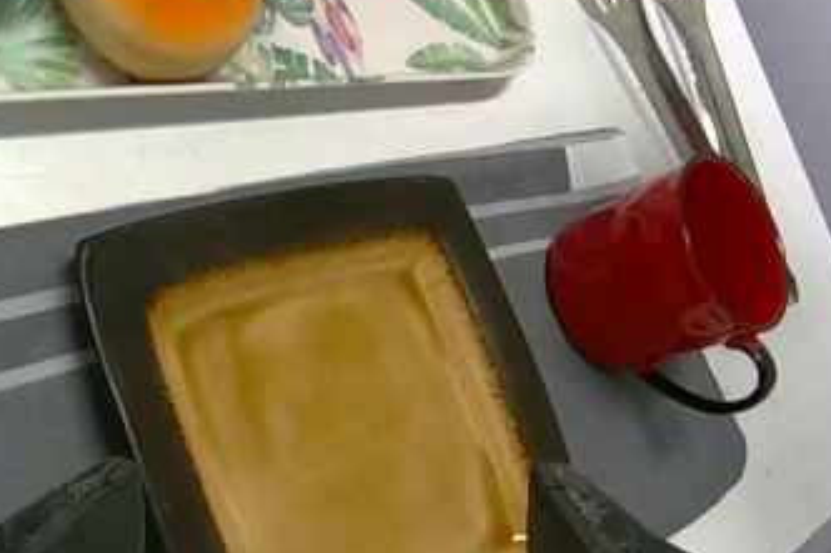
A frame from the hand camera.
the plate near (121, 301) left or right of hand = left
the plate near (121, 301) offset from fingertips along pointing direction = 137 mm
